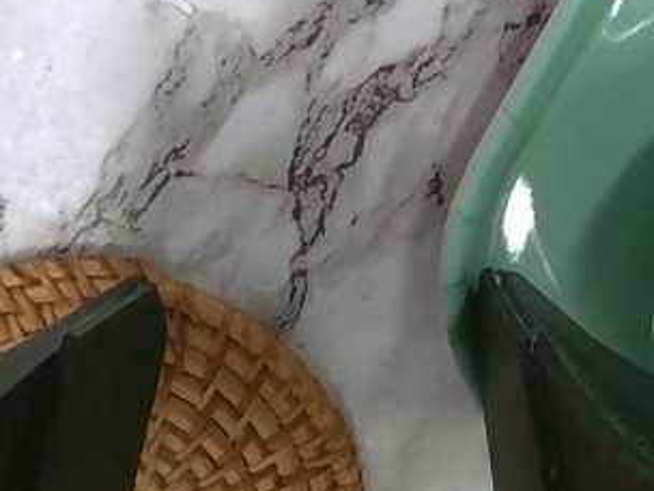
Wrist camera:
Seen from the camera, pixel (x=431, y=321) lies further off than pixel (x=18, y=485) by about 77 mm.
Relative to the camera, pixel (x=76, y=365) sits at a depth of 103 mm.
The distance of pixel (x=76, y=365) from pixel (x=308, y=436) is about 70 mm.
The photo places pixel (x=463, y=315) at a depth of 151 mm.
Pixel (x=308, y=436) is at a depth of 165 mm.
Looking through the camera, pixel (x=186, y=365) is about 160 mm away.
